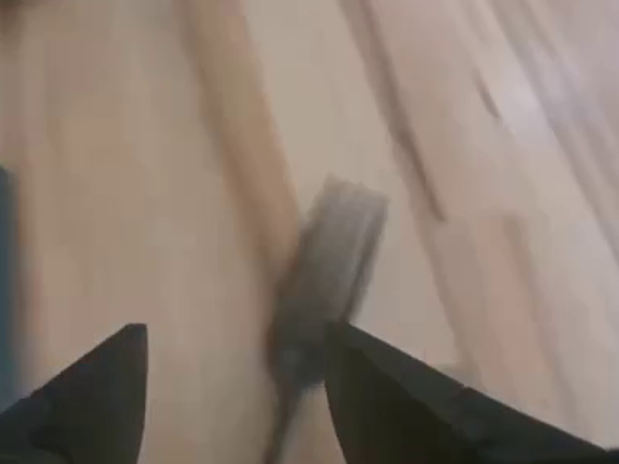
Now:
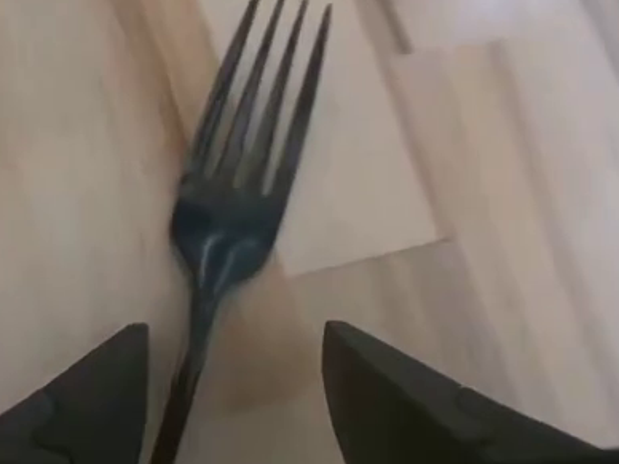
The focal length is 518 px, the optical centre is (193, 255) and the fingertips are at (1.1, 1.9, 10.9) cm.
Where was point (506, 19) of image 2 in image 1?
[518, 199]
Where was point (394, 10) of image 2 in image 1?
[434, 191]
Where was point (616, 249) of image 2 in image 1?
[602, 373]
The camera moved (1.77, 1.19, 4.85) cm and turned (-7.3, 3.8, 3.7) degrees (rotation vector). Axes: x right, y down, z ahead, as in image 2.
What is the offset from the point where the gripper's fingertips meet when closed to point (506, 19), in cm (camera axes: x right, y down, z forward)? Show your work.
Match in image 1: (518, 199)
Lens distortion: small
With the camera's turn undone = (518, 199) rotated by (7.3, -3.8, -3.7) degrees = (473, 115)
Disparity in y = 115 - 19 = 96 px
Pixels from centre = 115 - 255 = -140 px
Depth = (focal length * move down - pixels from centre * move ahead) / disparity = (518 * 1.19 - (-140) * 4.85) / 96 = (616.42 - (-679)) / 96 = 1295.42 / 96 = 13.5 cm
Right of the camera: about 8.3 cm
Down from the camera: about -6.2 cm
Offset = (right, down, depth) - fingertips = (8.3, -6.2, 13.5) - (1.1, 1.9, 10.9) = (7.2, -8.1, 2.6) cm
Between the fingers? no
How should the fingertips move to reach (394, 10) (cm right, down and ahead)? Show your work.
Match in image 1: (434, 191)
Lens distortion: small
With the camera's turn undone = (434, 191) rotated by (7.3, -3.8, -3.7) degrees = (392, 111)
Disparity in y = 111 - 10 = 101 px
Pixels from centre = 111 - 255 = -144 px
Depth = (focal length * move down - pixels from centre * move ahead) / disparity = (518 * 1.19 - (-144) * 4.85) / 101 = (616.42 - (-698.4)) / 101 = 1314.82 / 101 = 13.0 cm
Right of the camera = (x - centre x) * depth / focal length = (394 - 193) * 13.0 / 518 = 5.0 cm
Down from the camera = (y - centre y) * depth / focal length = (10 - 255) * 13.0 / 518 = -6.1 cm
Offset = (right, down, depth) - fingertips = (5.0, -6.1, 13.0) - (1.1, 1.9, 10.9) = (3.9, -8.0, 2.1) cm
Between the fingers? no
